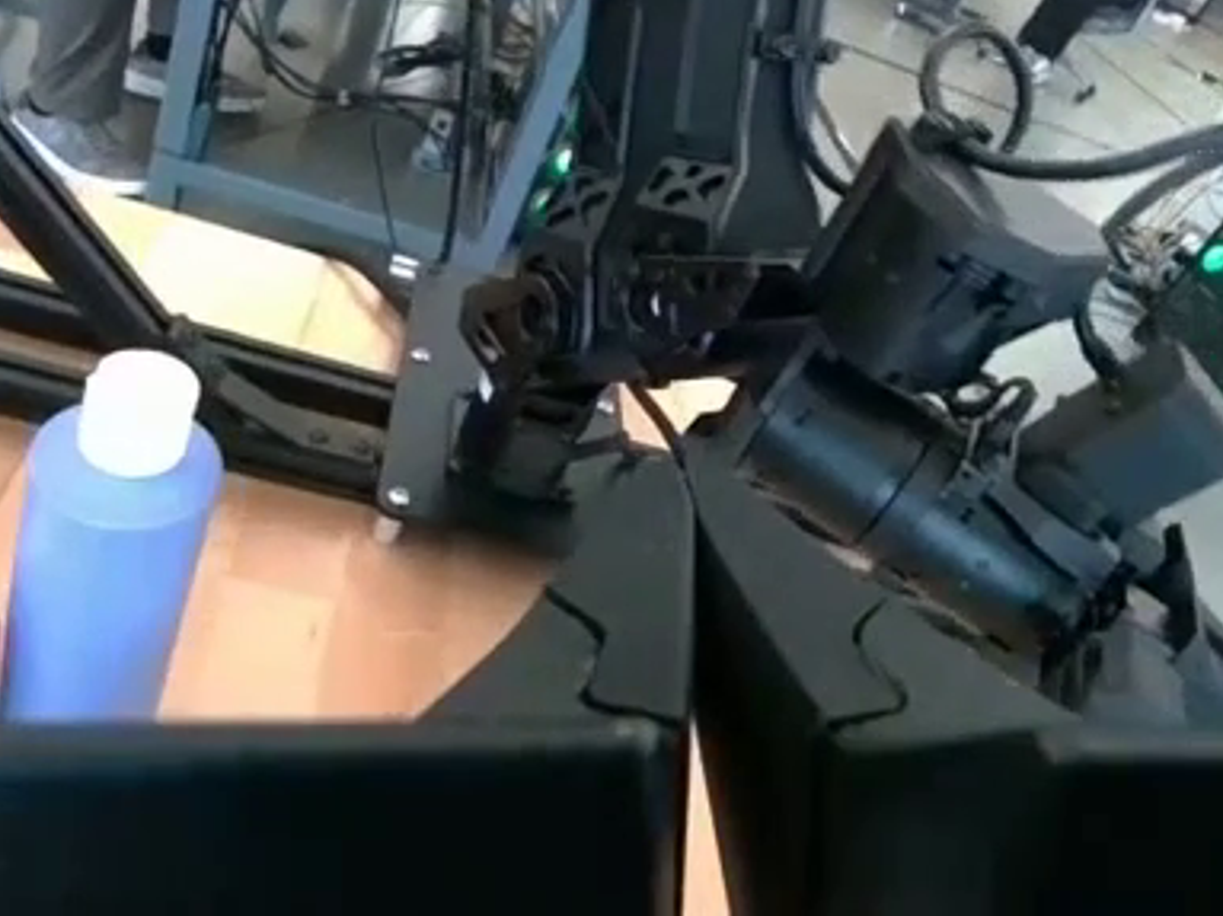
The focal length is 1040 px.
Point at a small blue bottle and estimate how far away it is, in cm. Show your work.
Pixel: (126, 464)
Opposite edges: (19, 527), (199, 553)
Size in pixels = √((199 − 19)² + (553 − 527)²) = 182 px
Actual size ≈ 4.6 cm
Depth = focal length × actual size / size in pixels = 1040 × 4.6 / 182 = 26.3 cm
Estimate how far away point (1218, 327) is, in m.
3.251
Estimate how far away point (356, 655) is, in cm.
42.1
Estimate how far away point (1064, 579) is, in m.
0.322
